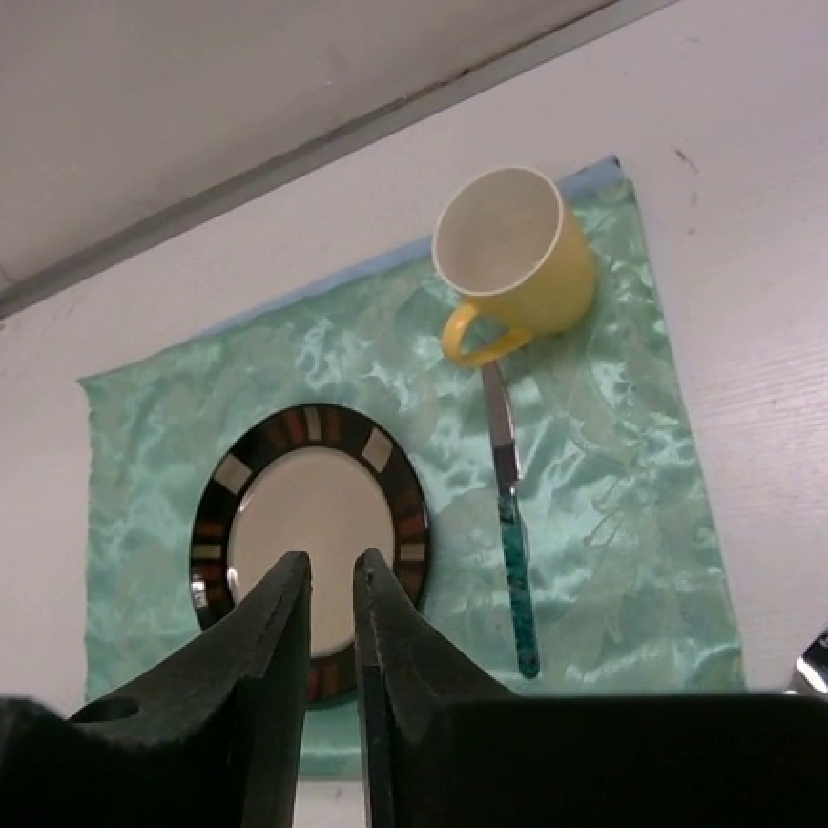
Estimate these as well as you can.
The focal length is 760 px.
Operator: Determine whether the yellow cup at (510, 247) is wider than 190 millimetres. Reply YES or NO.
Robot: NO
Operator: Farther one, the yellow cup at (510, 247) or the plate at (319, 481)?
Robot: the plate
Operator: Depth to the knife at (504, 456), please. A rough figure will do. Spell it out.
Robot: five hundred six millimetres
